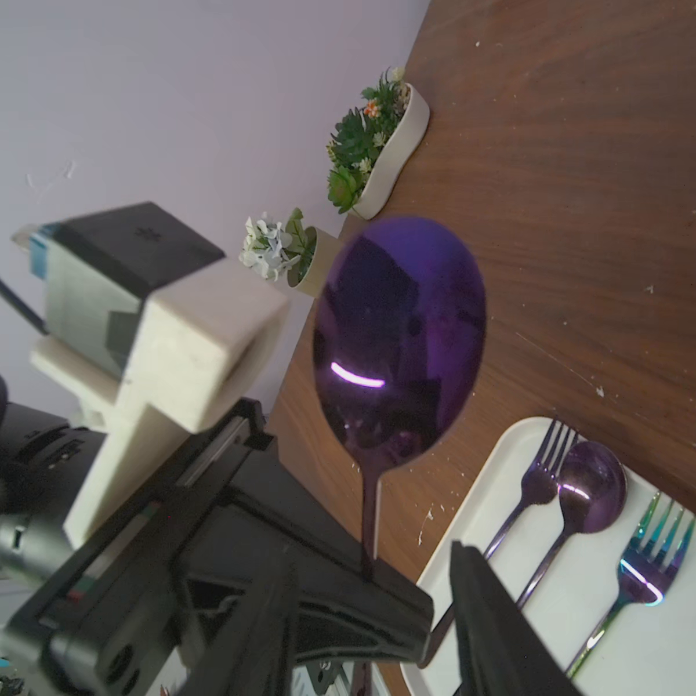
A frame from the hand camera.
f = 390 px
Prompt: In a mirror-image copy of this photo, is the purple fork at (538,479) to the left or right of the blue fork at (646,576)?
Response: right

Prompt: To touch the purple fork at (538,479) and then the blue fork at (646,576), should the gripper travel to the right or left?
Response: right

